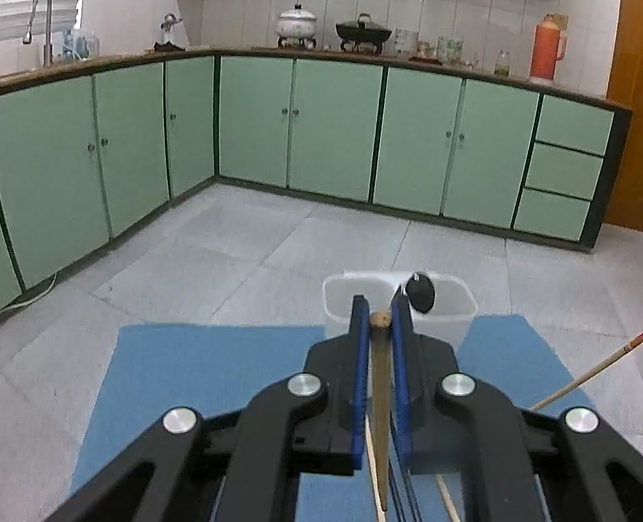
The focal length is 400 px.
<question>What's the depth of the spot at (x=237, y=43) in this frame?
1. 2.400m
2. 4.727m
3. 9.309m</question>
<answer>1</answer>
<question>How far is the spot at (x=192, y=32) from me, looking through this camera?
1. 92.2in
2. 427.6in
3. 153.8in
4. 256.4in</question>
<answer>1</answer>
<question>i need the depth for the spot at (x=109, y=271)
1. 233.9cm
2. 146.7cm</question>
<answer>2</answer>
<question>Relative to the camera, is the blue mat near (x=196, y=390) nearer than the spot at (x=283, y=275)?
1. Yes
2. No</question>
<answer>1</answer>
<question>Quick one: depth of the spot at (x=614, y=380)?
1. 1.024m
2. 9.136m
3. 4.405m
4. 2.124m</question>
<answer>1</answer>
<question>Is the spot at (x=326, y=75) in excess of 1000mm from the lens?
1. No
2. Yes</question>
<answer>2</answer>
